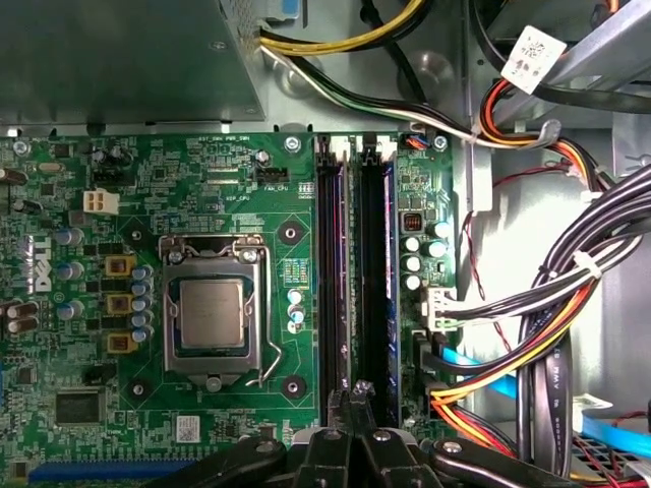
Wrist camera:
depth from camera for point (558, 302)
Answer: Looks like 5.9 inches.
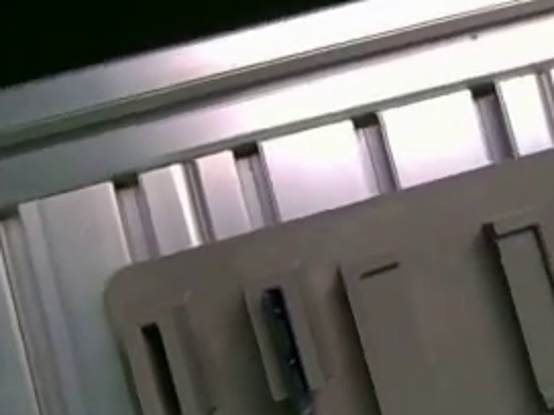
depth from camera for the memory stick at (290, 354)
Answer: Looks like 9.0 inches.
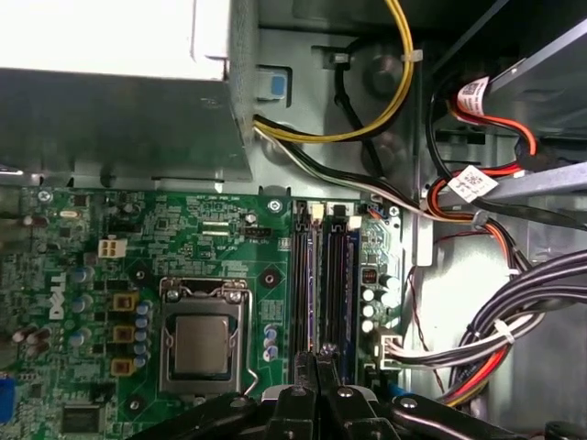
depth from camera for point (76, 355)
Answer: Looks like 8.2 inches.
